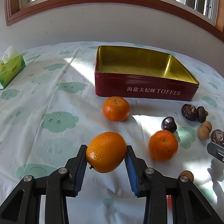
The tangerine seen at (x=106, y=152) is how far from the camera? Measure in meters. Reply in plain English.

The estimated depth of the tangerine seen at (x=106, y=152) from the camera is 0.094 m.

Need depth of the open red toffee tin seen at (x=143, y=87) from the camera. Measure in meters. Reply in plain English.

The distance between the lens and the open red toffee tin seen at (x=143, y=87) is 0.210 m.

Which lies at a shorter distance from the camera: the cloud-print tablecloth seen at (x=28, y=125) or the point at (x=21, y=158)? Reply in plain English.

Comparing the cloud-print tablecloth seen at (x=28, y=125) with the point at (x=21, y=158), the nearer to the camera is the point at (x=21, y=158).

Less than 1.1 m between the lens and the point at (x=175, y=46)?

Yes.

